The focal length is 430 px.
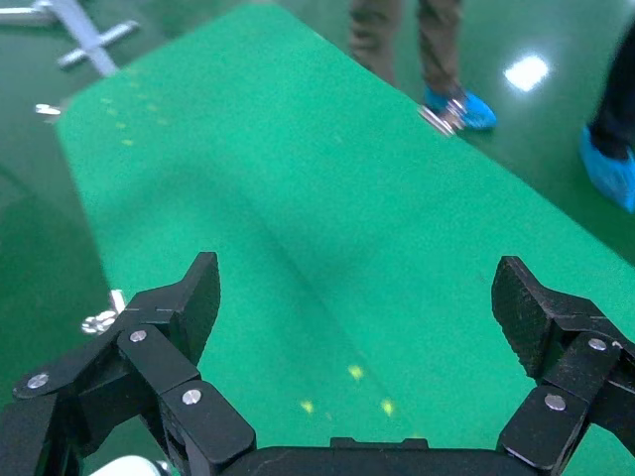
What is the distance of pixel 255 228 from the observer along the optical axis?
69.1 centimetres

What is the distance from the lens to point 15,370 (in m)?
1.46

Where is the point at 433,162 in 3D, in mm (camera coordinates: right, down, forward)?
(176, -116, 655)

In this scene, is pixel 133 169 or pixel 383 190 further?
pixel 133 169

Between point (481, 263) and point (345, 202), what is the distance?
22.1 centimetres

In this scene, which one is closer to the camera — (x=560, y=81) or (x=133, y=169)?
(x=133, y=169)

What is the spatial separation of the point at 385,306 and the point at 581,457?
10.41 inches

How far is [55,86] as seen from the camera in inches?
88.92

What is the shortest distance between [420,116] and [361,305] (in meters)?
0.34

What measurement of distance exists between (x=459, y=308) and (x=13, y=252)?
6.047 feet

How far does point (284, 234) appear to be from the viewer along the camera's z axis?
2.197ft

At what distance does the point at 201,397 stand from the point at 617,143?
1464 mm

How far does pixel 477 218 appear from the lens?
588mm

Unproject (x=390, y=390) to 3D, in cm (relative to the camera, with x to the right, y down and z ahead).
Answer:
(8.8, 18.3, 51.3)

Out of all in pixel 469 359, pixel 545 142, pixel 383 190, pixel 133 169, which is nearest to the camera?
pixel 469 359

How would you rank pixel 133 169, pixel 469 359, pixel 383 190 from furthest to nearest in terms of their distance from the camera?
pixel 133 169 > pixel 383 190 > pixel 469 359

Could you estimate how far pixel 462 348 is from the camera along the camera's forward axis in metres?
0.51

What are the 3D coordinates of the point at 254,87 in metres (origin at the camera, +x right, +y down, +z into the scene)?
(-0.124, -0.298, 0.864)

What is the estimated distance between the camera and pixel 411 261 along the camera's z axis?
587 millimetres

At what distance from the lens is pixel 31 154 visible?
2.04 metres

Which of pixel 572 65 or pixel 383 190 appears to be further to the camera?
pixel 572 65

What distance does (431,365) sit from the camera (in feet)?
1.69

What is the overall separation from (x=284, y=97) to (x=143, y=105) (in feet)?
1.09
